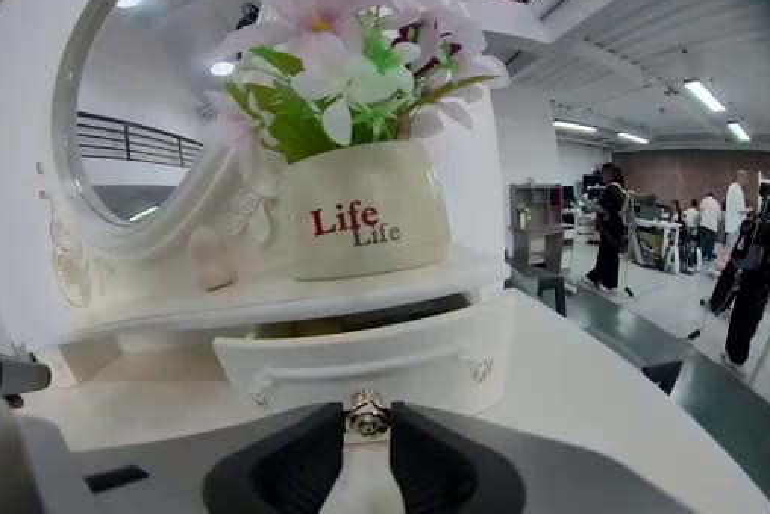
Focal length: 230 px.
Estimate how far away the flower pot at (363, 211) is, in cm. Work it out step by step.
Actual size ~ 7.2 cm
Edges: (351, 148), (370, 274)
Apparent size = sqrt((370 - 351)**2 + (274 - 148)**2) = 127 px
Depth = focal length * actual size / apparent size = 230 * 7.2 / 127 = 13.0 cm
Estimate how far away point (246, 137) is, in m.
0.12
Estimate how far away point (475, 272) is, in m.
0.12
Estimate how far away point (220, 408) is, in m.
0.17
